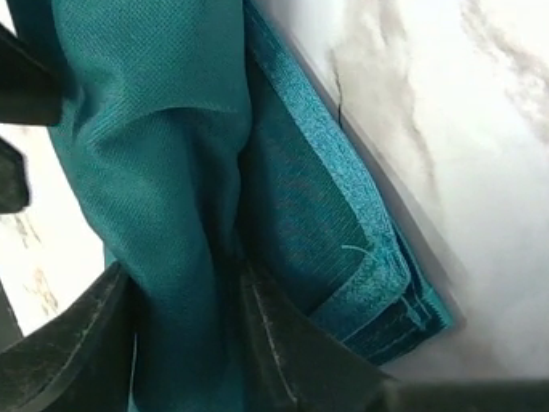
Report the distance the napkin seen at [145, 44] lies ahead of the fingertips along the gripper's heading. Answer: approximately 10 millimetres
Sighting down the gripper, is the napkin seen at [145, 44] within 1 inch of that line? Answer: nope
